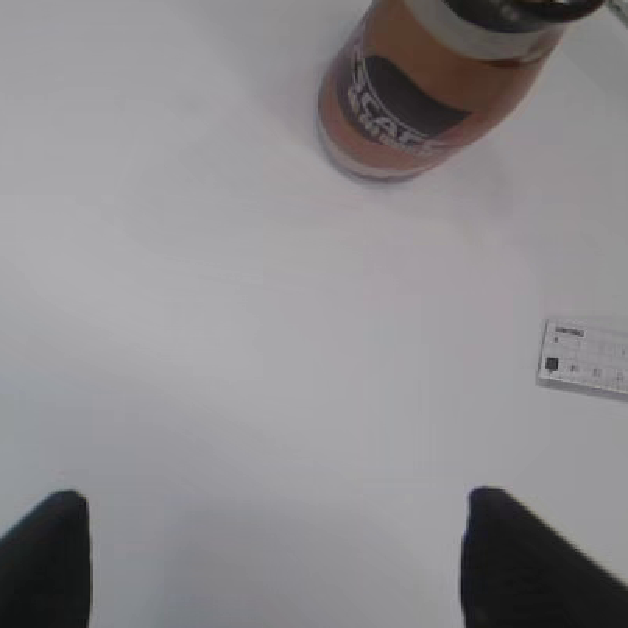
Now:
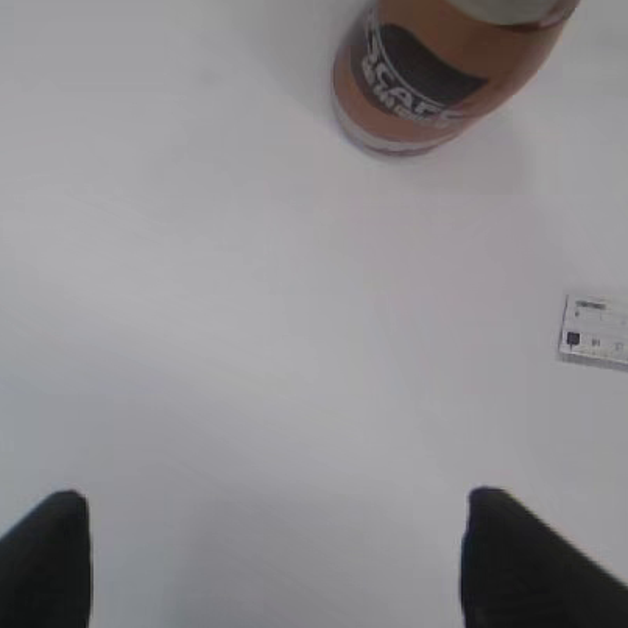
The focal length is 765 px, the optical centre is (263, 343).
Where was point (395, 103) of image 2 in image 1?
[379, 132]
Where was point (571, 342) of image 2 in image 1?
[550, 367]
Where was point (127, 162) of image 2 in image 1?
[115, 183]
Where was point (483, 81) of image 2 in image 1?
[465, 114]
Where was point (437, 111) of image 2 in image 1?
[420, 141]
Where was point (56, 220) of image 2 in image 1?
[44, 239]
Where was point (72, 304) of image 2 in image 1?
[58, 323]
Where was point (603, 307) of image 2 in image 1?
[581, 334]
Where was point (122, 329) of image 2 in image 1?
[107, 348]
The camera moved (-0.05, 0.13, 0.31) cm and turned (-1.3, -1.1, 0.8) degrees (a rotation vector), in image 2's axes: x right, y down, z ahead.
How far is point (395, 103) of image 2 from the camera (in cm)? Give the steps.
In image 1: (379, 132)
Lens distortion: small
With the camera's turn undone = (379, 132) rotated by (1.3, 1.1, -0.8) degrees = (392, 111)
Disparity in y = 111 − 103 = 8 px, too small to triangulate
Estimated depth ≈ 25.3 cm
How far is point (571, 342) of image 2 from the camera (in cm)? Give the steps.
In image 1: (550, 367)
Lens distortion: small
With the camera's turn undone = (550, 367) rotated by (1.3, 1.1, -0.8) degrees = (567, 346)
Disparity in x = 567 − 571 = -4 px, too small to triangulate
Estimated depth ≈ 32.3 cm
